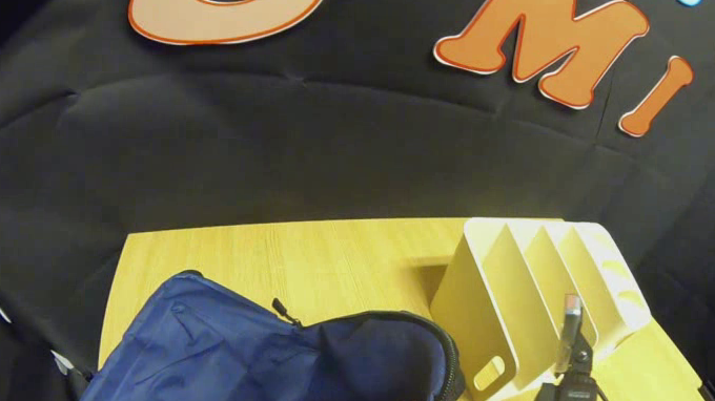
estimated 3D distance, point (600, 205) to point (543, 352) ... 0.737 m
camera-nearest of point (627, 393) and point (600, 205) ... point (627, 393)
closer: point (186, 235) or point (496, 85) ... point (496, 85)
point (411, 302) observed depth ... 0.538 m
measured depth of point (641, 119) ... 0.588 m
point (543, 352) range from camera ... 0.349 m
